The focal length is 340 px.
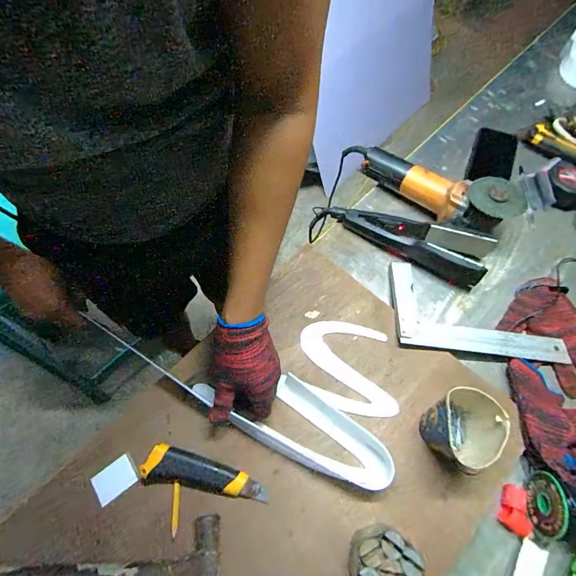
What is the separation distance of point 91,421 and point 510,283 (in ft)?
2.26

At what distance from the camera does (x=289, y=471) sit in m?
0.46

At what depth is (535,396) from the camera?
0.50 metres

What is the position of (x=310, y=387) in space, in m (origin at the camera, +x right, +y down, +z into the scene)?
(0.032, 0.140, 0.488)

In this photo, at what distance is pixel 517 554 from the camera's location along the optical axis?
0.43 metres

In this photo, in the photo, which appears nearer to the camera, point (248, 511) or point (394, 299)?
point (248, 511)

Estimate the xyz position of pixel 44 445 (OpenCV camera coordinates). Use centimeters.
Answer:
(-78.9, 50.7, 108.7)

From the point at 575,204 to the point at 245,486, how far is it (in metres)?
0.73

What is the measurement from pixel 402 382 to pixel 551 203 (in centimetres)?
45.1

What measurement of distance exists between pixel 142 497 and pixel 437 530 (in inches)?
14.55

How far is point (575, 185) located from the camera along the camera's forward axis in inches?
24.72

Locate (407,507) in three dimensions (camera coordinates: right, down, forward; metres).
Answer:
(0.148, 0.273, 0.441)

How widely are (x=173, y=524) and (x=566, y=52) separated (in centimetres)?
122.4

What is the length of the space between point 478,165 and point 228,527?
755mm

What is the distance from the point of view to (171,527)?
1.362ft

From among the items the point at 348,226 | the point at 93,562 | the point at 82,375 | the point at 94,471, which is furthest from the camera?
the point at 348,226

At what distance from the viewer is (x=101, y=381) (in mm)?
494

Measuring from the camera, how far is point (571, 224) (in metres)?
0.64

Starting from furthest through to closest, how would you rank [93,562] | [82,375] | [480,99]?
[480,99]
[82,375]
[93,562]

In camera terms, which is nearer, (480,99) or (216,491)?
(216,491)

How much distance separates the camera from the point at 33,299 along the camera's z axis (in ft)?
1.53

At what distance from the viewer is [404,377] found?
1.644 feet
